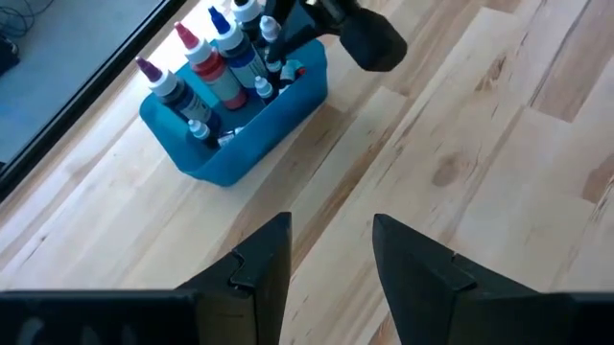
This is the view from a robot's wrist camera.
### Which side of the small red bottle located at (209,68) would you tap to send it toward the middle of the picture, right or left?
Left.

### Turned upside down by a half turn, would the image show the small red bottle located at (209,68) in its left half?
No.

